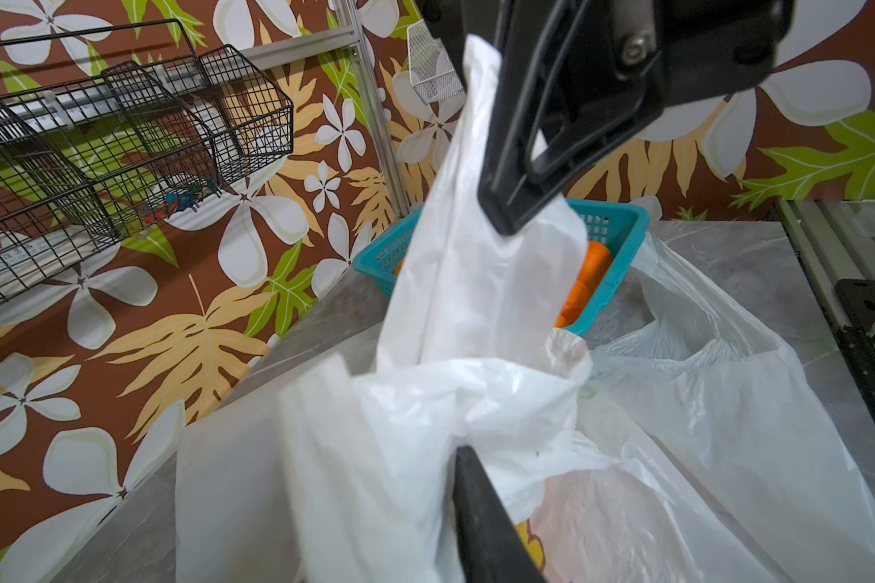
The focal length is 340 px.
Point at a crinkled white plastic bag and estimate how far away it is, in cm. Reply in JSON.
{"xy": [704, 374], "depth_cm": 28.6}
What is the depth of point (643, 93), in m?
0.100
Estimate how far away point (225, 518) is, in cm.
35.2
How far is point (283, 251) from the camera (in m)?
0.632
